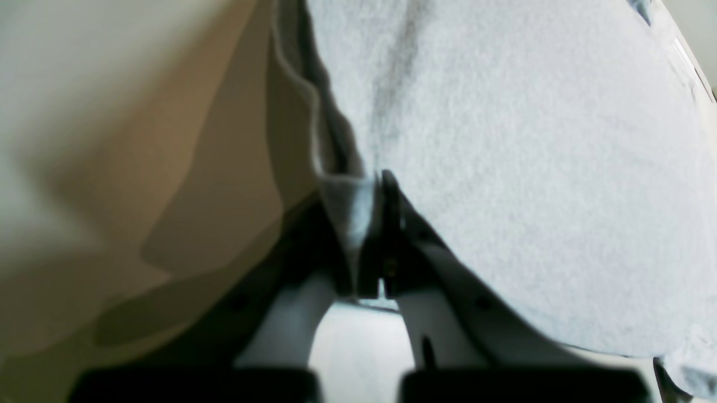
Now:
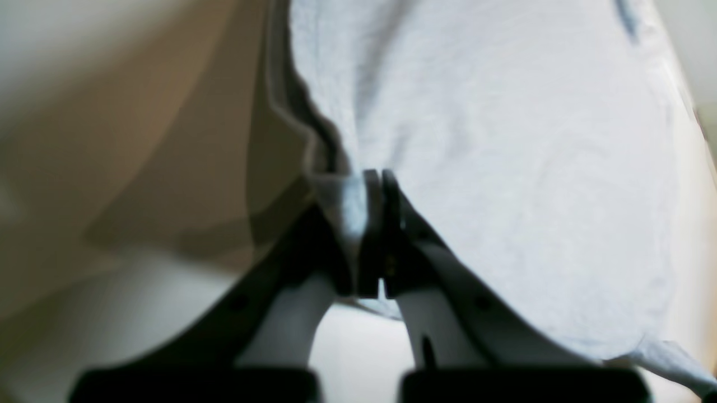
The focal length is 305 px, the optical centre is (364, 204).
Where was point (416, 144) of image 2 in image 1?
[431, 126]
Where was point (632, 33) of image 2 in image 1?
[647, 12]
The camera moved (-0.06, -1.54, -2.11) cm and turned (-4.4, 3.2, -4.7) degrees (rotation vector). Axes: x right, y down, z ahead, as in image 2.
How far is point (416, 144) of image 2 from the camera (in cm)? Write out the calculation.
Match in image 1: (431, 126)
Lens distortion: small
With the camera's turn undone = (431, 126) rotated by (4.4, -3.2, 4.7) degrees = (422, 107)
Disparity in y = 107 − 144 = -37 px
Pixels from centre = 107 − 204 = -97 px
Depth = (focal length × move down − pixels from centre × move ahead) ÷ disparity = (305 × (-1.54) − (-97) × (-2.11)) ÷ (-37) = (-469.7 − 204.67) ÷ (-37) = -674.37 ÷ (-37) = 18.2 cm
